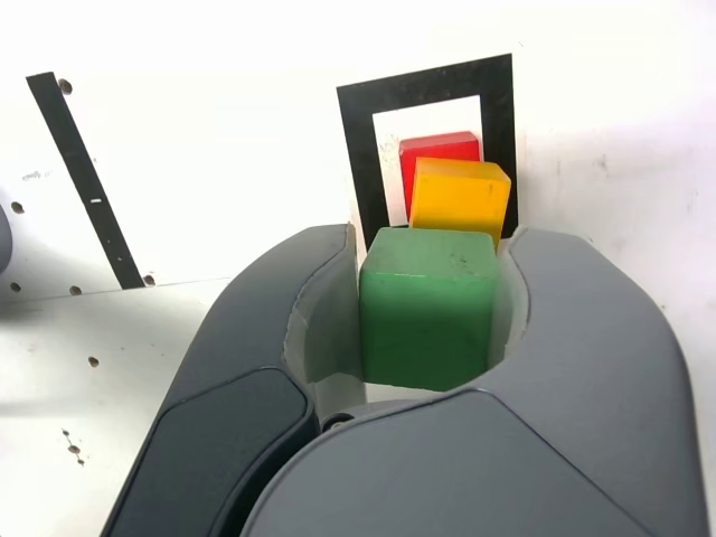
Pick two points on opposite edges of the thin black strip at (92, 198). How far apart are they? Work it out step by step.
Real size ~ 14.9 cm
Edge pixels: (38, 74), (132, 287)
Size in pixels = sqrt((132 - 38)**2 + (287 - 74)**2) = 233 px
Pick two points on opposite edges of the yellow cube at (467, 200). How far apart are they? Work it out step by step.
Real size ~ 4.0 cm
Edge pixels: (414, 190), (505, 208)
Size in pixels = sqrt((505 - 414)**2 + (208 - 190)**2) = 93 px
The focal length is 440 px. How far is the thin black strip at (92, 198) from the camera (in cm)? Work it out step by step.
Depth = focal length * real size / size in pixels = 440 * 14.9 / 233 = 28.1 cm
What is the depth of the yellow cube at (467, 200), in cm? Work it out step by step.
Depth = focal length * real size / size in pixels = 440 * 4.0 / 93 = 18.9 cm
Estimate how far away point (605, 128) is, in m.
0.244
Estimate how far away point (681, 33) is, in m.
0.221
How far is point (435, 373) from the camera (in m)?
0.129
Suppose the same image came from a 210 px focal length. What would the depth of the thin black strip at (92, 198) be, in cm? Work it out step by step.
Depth = focal length * real size / size in pixels = 210 * 14.9 / 233 = 13.4 cm
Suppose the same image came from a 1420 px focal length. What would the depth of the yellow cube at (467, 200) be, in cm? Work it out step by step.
Depth = focal length * real size / size in pixels = 1420 * 4.0 / 93 = 61.1 cm
